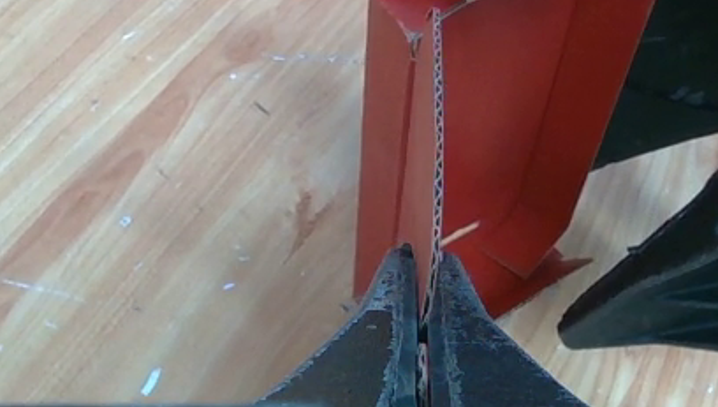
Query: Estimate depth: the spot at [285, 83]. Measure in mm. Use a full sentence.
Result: From the viewpoint of this photo, the spot at [285, 83] is 296 mm away.
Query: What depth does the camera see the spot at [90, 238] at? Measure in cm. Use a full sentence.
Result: The spot at [90, 238] has a depth from the camera of 25.6 cm.
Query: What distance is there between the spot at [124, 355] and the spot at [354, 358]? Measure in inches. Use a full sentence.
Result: Taking depth into account, the spot at [124, 355] and the spot at [354, 358] are 6.6 in apart.
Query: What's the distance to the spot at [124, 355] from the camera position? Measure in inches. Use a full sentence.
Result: Along the camera's viewing axis, the spot at [124, 355] is 9.6 in out.
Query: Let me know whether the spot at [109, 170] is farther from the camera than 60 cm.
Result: nope
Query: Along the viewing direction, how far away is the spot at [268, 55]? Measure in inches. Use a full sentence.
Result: The camera is separated from the spot at [268, 55] by 11.8 in.
